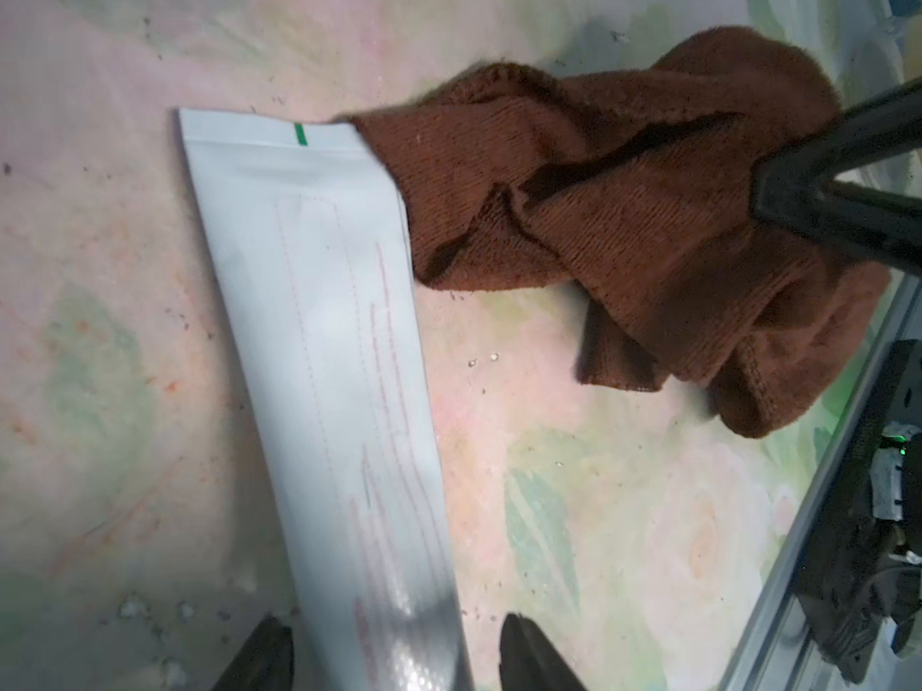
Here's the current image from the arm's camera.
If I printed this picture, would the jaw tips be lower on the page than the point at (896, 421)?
Yes.

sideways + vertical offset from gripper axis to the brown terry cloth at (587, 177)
Aligning the claw with the brown terry cloth at (587, 177) in the tool frame takes 5.6 cm to the right and 7.3 cm up.

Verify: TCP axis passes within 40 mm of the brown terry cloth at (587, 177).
No

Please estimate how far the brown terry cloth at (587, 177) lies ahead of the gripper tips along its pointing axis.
The forward offset of the brown terry cloth at (587, 177) from the gripper's fingertips along the gripper's axis is 7.9 cm.

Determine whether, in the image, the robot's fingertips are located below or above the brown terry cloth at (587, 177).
The robot's fingertips appear below the brown terry cloth at (587, 177) in the image.

